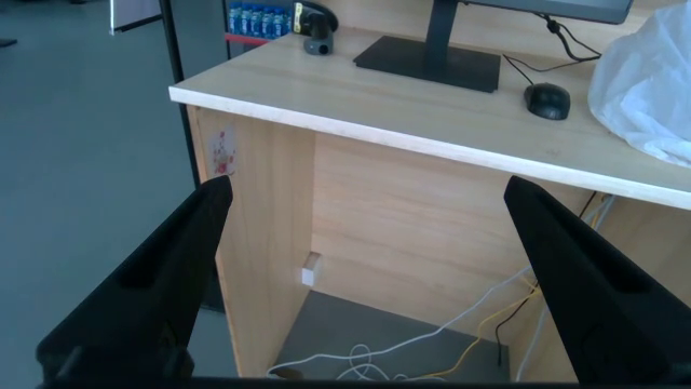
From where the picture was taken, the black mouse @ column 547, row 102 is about 18 in away.
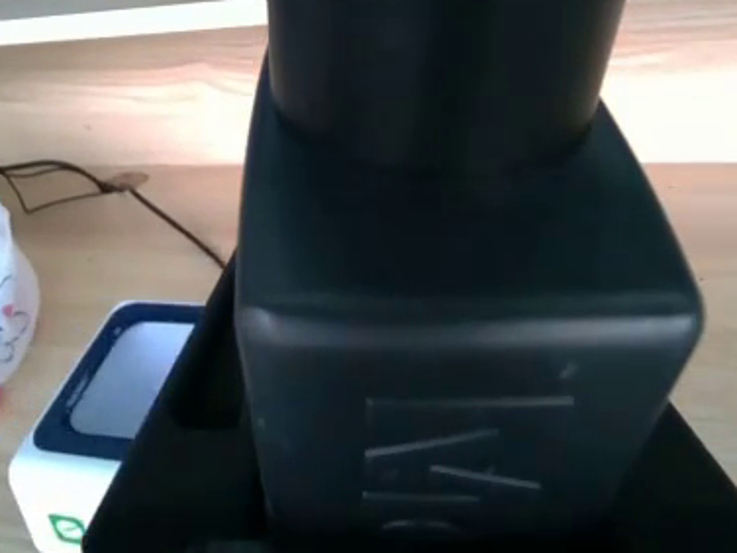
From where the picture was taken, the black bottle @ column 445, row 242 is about 2 in away.
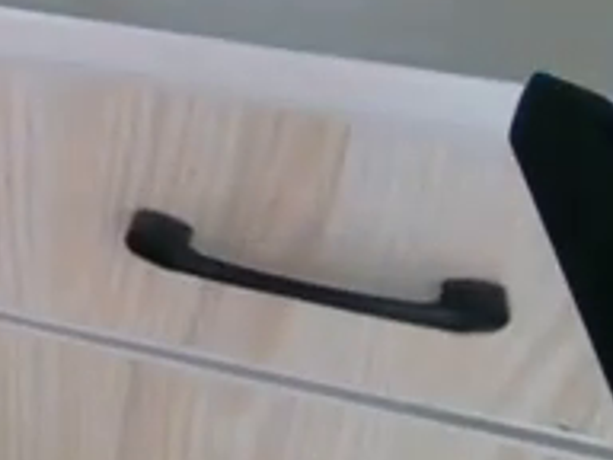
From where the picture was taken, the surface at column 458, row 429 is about 17 in away.
